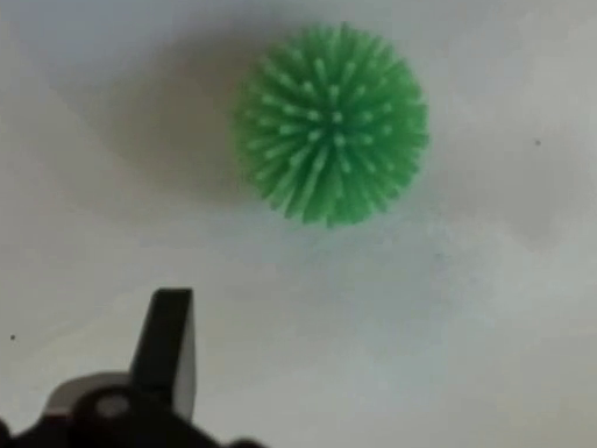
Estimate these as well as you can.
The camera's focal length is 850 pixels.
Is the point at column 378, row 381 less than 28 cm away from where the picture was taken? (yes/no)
Yes.
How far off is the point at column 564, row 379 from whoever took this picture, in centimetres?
Around 20.7 cm.
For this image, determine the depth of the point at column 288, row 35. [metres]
Around 0.181 m.
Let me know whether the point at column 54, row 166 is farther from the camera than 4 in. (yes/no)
Yes.
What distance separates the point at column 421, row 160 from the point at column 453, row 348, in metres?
Around 0.047 m.
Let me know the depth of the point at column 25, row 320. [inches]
Around 7.8 in.
